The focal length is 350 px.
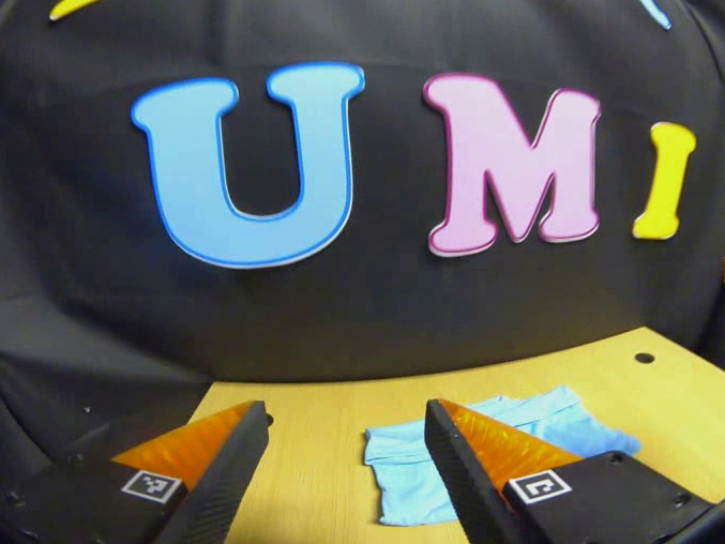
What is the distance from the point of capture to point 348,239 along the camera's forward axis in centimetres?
47.6

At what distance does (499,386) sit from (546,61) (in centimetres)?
66.4

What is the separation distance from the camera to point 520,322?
598mm

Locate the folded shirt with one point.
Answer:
(403, 470)

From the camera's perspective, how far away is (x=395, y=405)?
59.0 cm

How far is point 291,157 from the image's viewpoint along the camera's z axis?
1.357ft

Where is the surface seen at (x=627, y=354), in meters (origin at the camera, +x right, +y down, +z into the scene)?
(0.625, 0.233, 0.610)

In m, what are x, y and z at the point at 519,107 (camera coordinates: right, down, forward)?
(0.235, -0.269, 0.410)

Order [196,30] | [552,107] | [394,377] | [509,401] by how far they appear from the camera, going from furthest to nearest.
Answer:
[394,377], [509,401], [552,107], [196,30]

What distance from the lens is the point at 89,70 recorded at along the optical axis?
12.27 inches

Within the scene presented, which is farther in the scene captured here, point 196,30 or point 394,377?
point 394,377

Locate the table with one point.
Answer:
[692,395]

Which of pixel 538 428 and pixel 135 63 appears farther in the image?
pixel 538 428

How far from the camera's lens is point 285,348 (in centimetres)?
56.6

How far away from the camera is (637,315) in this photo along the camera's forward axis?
0.64 m

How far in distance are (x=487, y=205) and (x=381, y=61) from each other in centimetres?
27.7

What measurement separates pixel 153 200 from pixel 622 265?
2.807 ft

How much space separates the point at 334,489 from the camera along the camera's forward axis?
0.39 m

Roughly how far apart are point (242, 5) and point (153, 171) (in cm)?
30.4
